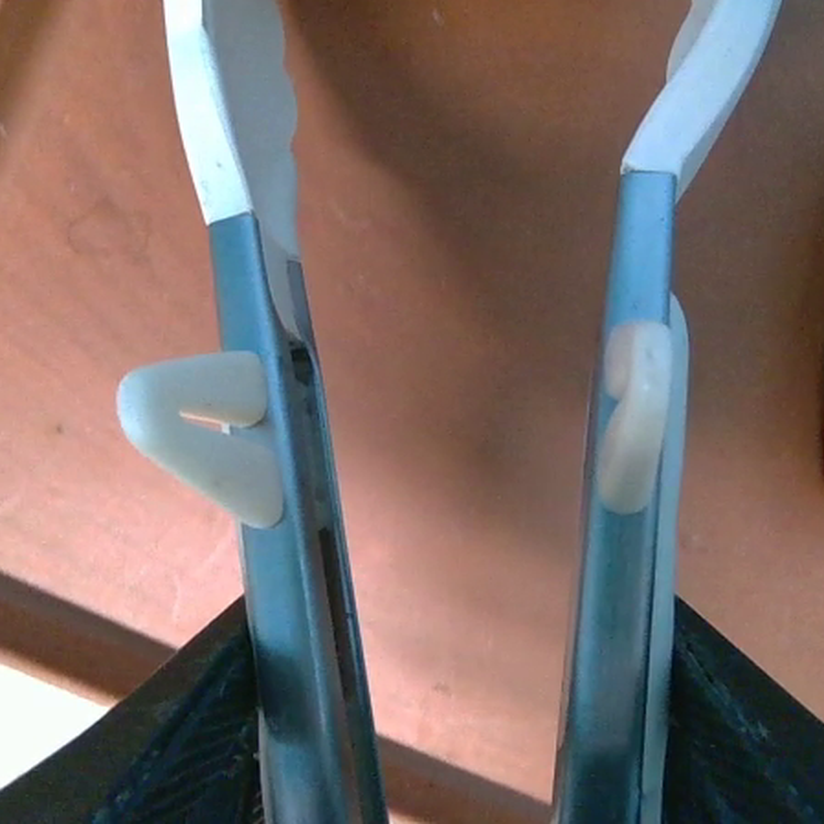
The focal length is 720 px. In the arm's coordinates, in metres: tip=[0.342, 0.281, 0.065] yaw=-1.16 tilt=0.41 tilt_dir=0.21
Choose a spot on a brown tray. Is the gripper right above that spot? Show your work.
Brown tray: pixel (470, 118)
Spot straight below the gripper: (435, 518)
Gap right in the image: about 0.007 m
Gap up in the image: about 0.079 m
Image right, in the arm's axes = (cos(yaw), sin(yaw)) = (cos(-1.16), sin(-1.16)) = (0.399, -0.917)
Image up, in the arm's axes = (-sin(yaw), cos(yaw)) = (0.917, 0.399)
Move = gap right * image right + gap up * image up = 0.007 * (0.399, -0.917) + 0.079 * (0.917, 0.399) = (0.075, 0.025) m
Target = tip + move = (0.342, 0.281) + (0.075, 0.025) = (0.417, 0.306) m
Distance to move = sqrt(0.075^2 + 0.025^2) = 0.079 m
Lined up (within 0.02 m)? 0.079 >= 0.02, so no
